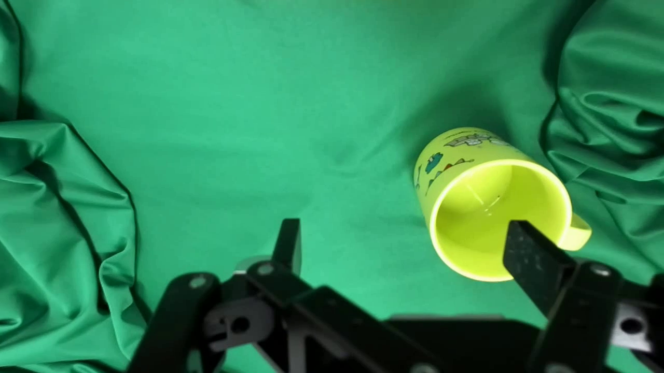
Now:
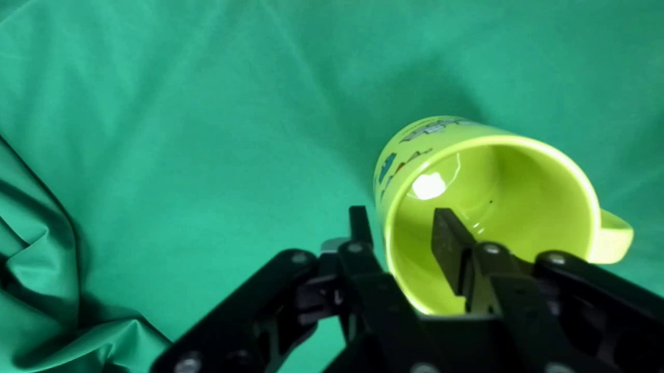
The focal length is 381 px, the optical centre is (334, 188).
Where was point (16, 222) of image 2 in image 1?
out of view
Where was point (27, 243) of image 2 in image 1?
out of view
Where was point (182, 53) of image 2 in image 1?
out of view
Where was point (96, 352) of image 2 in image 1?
[28, 145]
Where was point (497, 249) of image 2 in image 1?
on the gripper
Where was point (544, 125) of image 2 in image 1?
[417, 17]
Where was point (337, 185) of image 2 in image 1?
[246, 37]
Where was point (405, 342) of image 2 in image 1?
on the gripper
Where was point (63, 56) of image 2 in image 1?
out of view
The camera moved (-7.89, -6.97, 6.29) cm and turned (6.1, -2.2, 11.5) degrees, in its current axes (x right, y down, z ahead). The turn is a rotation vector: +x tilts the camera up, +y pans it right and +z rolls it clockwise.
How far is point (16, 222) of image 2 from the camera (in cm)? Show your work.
Match in image 1: out of view, so can't triangulate
Estimated depth: about 24.6 cm
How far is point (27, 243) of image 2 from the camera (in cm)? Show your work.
Match in image 1: out of view, so can't triangulate
Estimated depth: about 25.2 cm
